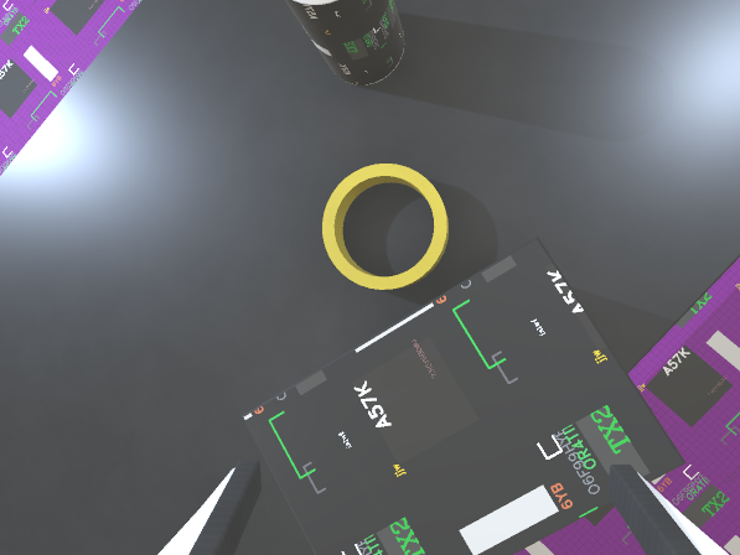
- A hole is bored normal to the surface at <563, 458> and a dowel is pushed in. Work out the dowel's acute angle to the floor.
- 90 degrees
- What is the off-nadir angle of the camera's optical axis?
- 12 degrees
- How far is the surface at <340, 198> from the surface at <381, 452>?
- 237 millimetres
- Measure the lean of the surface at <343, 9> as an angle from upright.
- 0 degrees
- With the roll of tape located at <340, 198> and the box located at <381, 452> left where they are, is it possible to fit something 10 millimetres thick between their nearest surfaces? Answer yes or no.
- yes
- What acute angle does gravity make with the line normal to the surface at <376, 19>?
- 90 degrees
